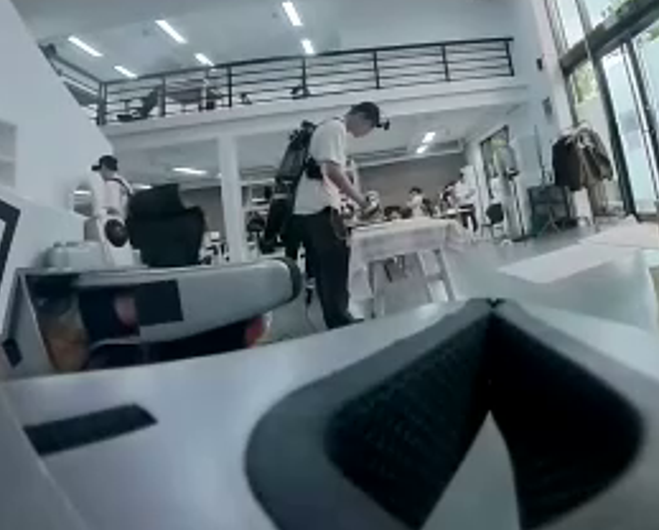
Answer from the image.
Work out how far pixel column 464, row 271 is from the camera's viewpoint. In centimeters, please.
416.7cm or so.
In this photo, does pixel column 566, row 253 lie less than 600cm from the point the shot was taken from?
Yes
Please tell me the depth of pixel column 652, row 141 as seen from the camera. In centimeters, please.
The camera is 293.7cm from pixel column 652, row 141.
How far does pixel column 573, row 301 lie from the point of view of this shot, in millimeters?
It's roughly 2276mm from the lens.
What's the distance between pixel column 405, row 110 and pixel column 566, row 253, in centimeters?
roughly 344.4cm
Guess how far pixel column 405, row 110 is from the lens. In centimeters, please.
The camera is 565.7cm from pixel column 405, row 110.
